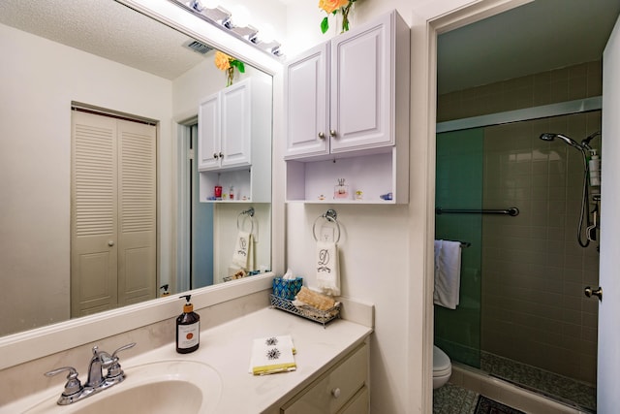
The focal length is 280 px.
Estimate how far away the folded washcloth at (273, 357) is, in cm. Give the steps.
Edge pixels: (249, 366), (297, 366)
Physical size ≈ 16.3 cm
Size in pixels = 297 - 249 = 48 px
Depth = focal length × physical size / size in pixels = 280 × 16.3 / 48 = 95.1 cm
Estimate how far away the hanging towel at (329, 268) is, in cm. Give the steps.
Edge pixels: (332, 242), (333, 295)
Physical size ≈ 25.6 cm
Size in pixels = √((333 - 332)² + (295 - 242)²) = 53 px
Depth = focal length × physical size / size in pixels = 280 × 25.6 / 53 = 135.2 cm
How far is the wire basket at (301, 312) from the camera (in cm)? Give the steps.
Edge pixels: (271, 306), (340, 313)
Physical size ≈ 32.3 cm
Size in pixels = √((340 - 271)² + (313 - 306)²) = 69 px
Depth = focal length × physical size / size in pixels = 280 × 32.3 / 69 = 131.1 cm
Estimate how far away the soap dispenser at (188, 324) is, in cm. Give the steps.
Edge pixels: (188, 294), (187, 353)
Physical size ≈ 21.3 cm
Size in pixels = √((188 - 187)² + (353 - 294)²) = 59 px
Depth = focal length × physical size / size in pixels = 280 × 21.3 / 59 = 101.1 cm
